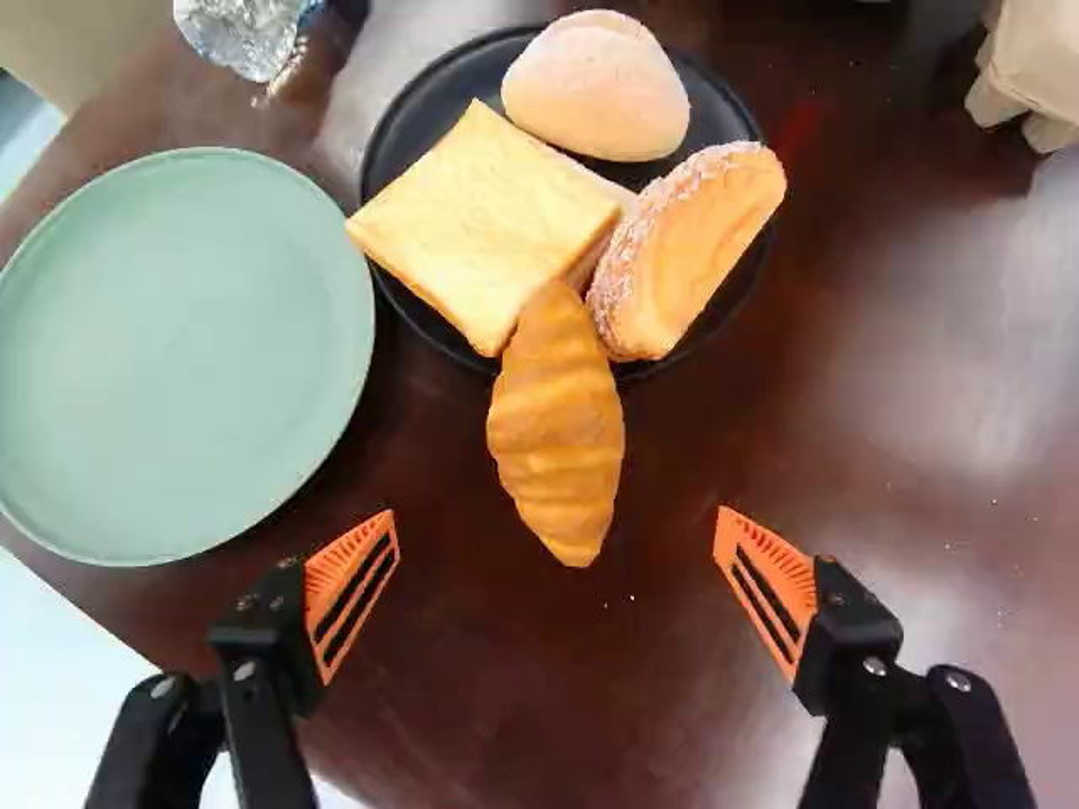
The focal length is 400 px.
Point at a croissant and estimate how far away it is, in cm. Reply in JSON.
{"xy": [560, 430], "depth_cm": 18.2}
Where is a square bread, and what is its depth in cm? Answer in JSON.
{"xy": [481, 228], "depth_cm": 22.0}
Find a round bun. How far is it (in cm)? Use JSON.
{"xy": [597, 88], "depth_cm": 22.3}
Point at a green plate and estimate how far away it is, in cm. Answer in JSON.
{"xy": [186, 356], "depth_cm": 24.4}
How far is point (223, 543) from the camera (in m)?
0.229
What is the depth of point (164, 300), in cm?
25.1
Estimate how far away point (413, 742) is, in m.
0.210
